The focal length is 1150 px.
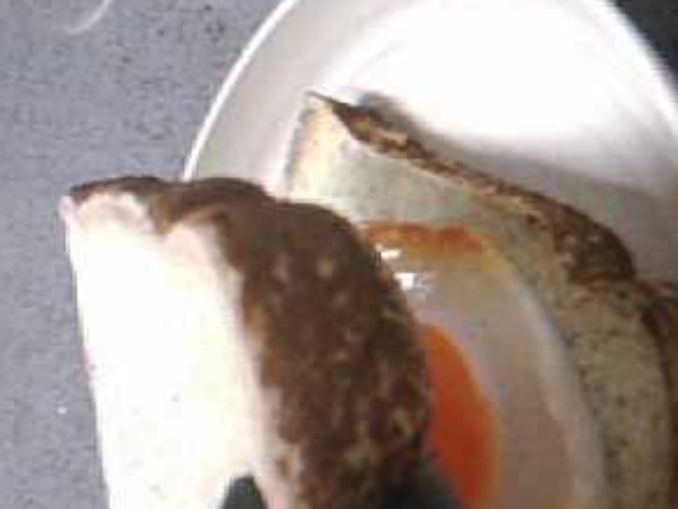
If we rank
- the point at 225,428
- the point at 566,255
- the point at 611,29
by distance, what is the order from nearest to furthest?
the point at 225,428
the point at 611,29
the point at 566,255

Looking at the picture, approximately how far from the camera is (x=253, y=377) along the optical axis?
0.103 m

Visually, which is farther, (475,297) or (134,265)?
(475,297)

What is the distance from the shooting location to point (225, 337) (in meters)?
0.108

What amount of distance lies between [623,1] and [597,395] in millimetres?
76

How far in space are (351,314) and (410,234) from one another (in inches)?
4.43

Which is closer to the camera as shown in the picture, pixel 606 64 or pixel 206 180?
pixel 206 180

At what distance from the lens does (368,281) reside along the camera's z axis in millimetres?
109

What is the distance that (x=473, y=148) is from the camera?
247 millimetres

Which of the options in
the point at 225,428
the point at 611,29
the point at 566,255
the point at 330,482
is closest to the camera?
the point at 330,482

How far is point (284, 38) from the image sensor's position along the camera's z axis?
0.890 ft

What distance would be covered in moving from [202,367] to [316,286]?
0.97 inches

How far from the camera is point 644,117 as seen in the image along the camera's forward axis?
0.636ft

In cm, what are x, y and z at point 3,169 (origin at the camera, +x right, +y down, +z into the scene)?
(-15.7, -4.0, 53.6)

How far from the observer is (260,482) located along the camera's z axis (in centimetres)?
10.4

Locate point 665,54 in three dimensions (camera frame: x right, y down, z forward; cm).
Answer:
(5.7, -3.5, 20.4)

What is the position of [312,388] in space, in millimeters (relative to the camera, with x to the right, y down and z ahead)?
(-2, 12, 102)

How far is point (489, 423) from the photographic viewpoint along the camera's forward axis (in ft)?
0.620

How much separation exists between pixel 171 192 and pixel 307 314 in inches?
1.27

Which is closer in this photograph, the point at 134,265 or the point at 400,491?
the point at 400,491

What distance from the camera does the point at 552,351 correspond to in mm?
187

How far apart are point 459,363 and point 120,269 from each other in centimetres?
7.4
